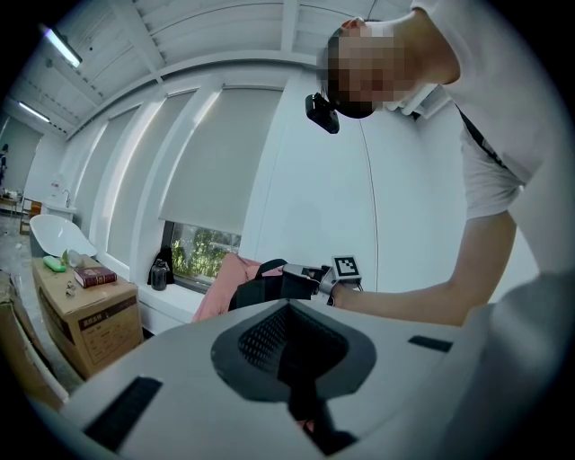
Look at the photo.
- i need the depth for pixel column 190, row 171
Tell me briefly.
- In this image, the depth of pixel column 190, row 171 is roughly 938mm.
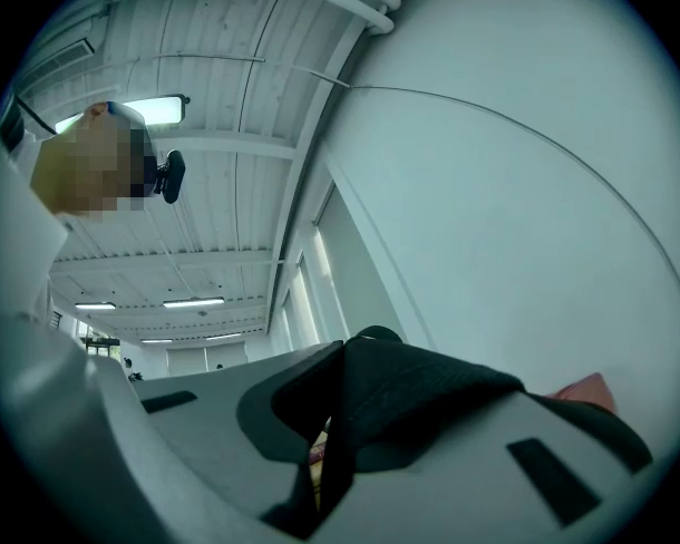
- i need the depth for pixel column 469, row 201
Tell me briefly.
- In this image, the depth of pixel column 469, row 201 is roughly 413mm.
